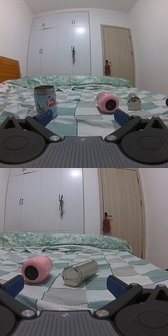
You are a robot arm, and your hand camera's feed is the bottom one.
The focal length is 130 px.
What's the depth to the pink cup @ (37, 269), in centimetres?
about 36.1 cm
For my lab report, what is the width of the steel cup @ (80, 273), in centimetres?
about 5.7 cm
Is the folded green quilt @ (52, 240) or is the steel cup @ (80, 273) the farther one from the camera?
the folded green quilt
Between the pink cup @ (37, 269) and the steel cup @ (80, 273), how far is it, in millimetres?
about 125 mm
